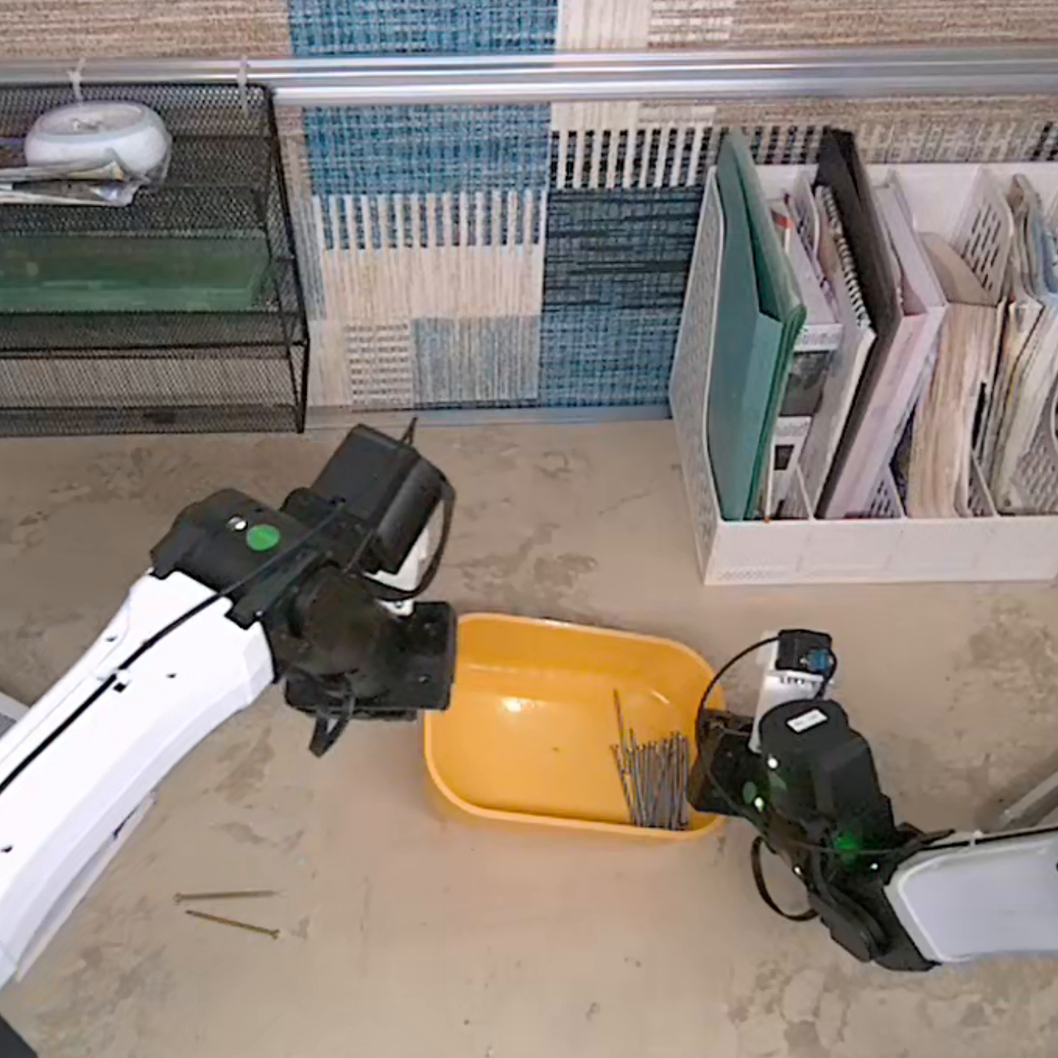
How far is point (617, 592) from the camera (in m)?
1.091
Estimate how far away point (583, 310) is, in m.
1.176
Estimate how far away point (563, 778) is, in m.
0.947
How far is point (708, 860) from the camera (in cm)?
92.8
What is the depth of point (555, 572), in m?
1.106
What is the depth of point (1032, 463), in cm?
111.0
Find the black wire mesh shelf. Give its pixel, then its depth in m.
(61, 259), 1.077 m
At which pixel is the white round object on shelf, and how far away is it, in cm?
(98, 133), 90.1 cm
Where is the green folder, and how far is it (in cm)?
(761, 309), 86.3 cm
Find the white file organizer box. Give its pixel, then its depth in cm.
(879, 370), 90.5 cm
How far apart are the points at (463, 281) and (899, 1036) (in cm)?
74.1
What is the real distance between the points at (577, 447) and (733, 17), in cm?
42.7
